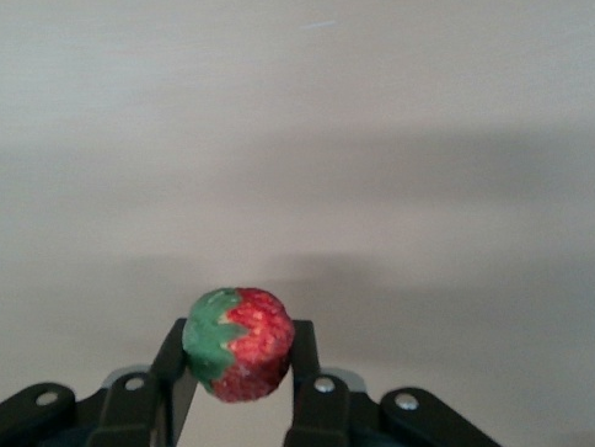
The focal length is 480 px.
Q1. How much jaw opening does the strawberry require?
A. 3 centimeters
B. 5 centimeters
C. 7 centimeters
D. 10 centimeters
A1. A

